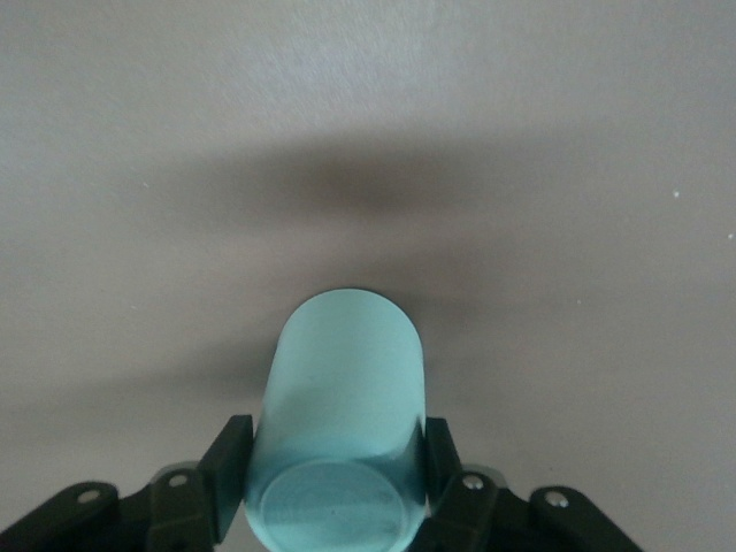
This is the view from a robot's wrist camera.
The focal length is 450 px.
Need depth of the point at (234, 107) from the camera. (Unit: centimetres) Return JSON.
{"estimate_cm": 17.1}

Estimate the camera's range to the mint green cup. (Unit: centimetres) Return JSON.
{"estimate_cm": 13.4}

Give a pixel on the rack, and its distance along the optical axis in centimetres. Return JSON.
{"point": null, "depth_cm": null}

